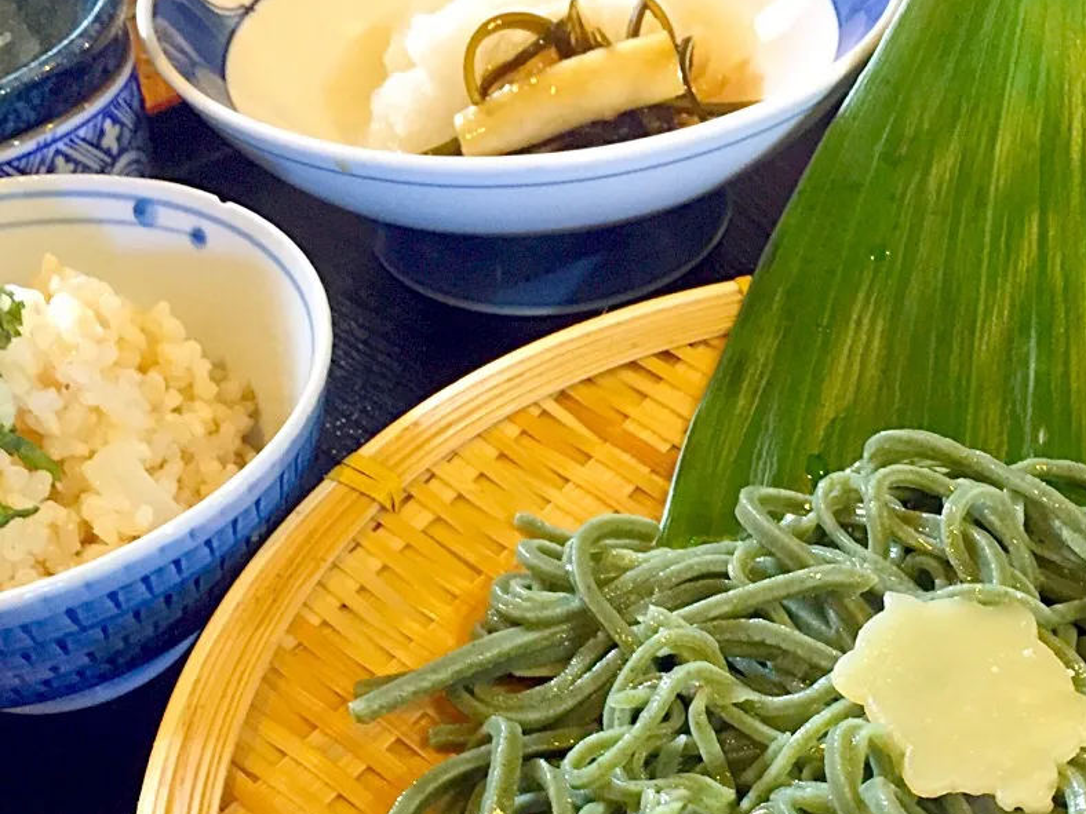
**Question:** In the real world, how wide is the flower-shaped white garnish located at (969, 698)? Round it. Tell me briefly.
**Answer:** Approximately 4 cm.

